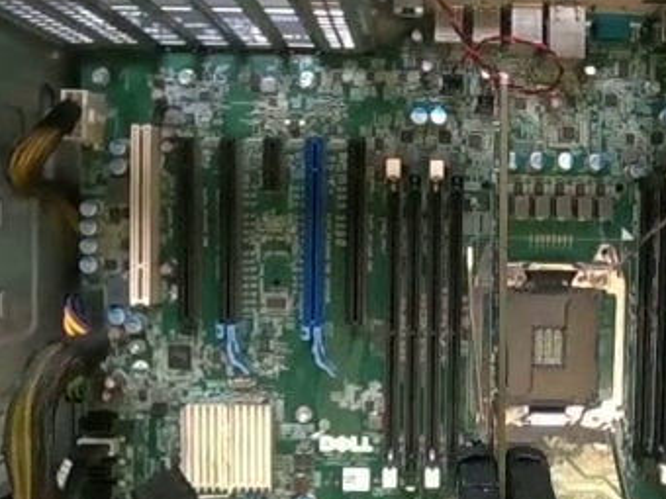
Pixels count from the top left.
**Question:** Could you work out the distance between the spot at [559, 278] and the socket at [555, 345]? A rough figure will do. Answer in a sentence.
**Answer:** The distance from the spot at [559, 278] to the socket at [555, 345] is 0.03 metres.

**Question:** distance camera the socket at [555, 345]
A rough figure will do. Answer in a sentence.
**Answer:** From the viewpoint of this photo, the socket at [555, 345] is 0.37 metres away.

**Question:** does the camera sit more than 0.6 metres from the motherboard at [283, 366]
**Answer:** No.

